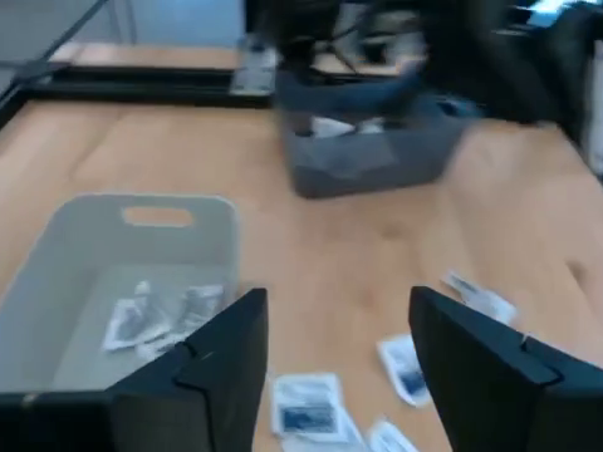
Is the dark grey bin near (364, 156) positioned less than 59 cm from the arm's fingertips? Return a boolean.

true

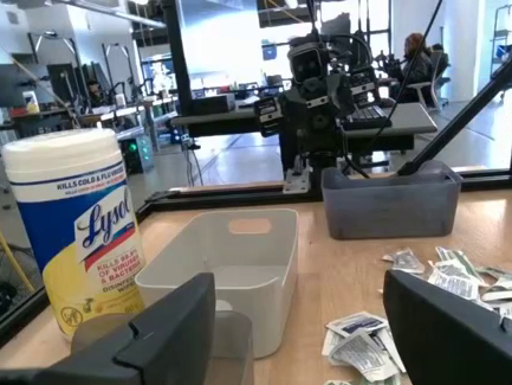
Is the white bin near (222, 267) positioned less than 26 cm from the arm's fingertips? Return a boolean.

false

